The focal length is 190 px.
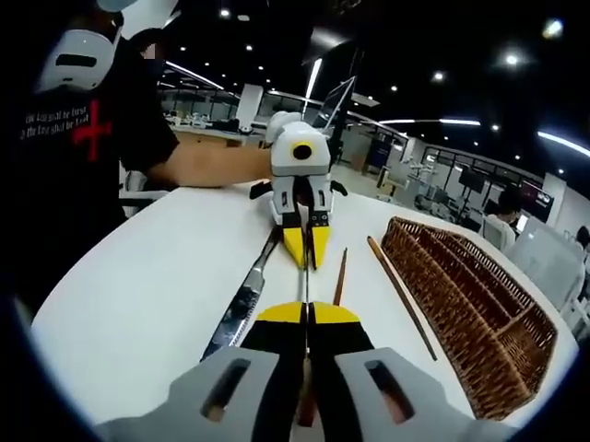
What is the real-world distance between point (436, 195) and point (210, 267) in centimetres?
551.0

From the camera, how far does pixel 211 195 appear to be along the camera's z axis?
0.328m

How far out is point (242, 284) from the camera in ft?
0.559

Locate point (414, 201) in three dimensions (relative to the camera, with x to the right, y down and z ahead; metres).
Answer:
(2.779, -0.337, 4.428)

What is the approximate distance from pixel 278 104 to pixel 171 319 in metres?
6.399

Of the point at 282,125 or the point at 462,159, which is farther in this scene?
the point at 462,159

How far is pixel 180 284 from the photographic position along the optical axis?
140 mm

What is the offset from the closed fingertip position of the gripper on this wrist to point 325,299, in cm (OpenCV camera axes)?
(0.9, 2.9, 5.1)

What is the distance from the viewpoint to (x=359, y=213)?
1.472ft

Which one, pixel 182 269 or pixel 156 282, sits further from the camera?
pixel 182 269

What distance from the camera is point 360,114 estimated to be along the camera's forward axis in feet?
17.081

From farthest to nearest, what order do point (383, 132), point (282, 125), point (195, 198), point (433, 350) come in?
point (383, 132), point (195, 198), point (282, 125), point (433, 350)

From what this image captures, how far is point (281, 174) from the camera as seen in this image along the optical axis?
0.848 ft

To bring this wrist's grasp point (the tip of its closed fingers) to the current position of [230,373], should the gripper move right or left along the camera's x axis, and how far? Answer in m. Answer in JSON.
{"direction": "left", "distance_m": 0.037}

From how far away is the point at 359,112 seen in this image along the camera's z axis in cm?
518.2

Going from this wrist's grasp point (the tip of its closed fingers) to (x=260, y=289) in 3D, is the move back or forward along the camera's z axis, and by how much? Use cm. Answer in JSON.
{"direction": "forward", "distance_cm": 4.6}

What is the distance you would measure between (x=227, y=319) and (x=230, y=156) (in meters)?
0.299

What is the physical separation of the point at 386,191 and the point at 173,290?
15.728 feet

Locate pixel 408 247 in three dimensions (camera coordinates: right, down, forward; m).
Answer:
(0.142, 0.045, 0.238)

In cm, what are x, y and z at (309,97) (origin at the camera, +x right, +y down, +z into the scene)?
(11.7, -362.8, 525.0)

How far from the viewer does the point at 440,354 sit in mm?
119

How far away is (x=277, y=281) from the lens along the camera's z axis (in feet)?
0.628

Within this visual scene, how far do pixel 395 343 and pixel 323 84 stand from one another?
580.9cm

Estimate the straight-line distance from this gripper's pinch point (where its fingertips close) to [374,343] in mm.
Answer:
77

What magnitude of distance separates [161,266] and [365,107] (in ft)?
20.211

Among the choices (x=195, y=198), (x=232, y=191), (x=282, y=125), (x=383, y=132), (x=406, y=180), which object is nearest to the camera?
(x=282, y=125)
